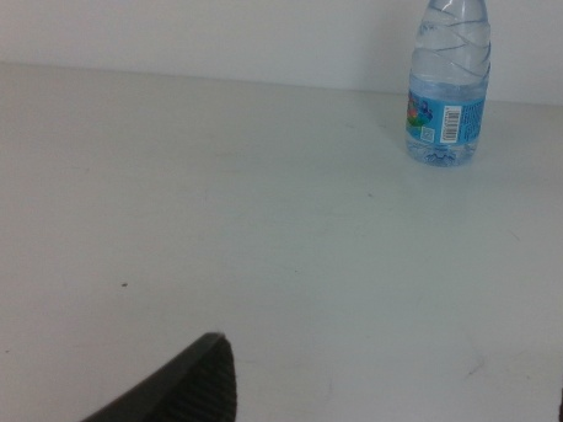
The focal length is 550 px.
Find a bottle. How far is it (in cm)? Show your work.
Location: (449, 75)
Edges: (409, 79), (486, 84)
Size in the image = sqrt((486 - 409)**2 + (84 - 79)**2) = 77 px
True size ~ 6.3 cm
Depth = focal length * true size / size in the image = 550 * 6.3 / 77 = 45.0 cm
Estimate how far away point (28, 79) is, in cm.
60.1
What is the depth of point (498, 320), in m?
0.323
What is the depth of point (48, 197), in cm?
40.8
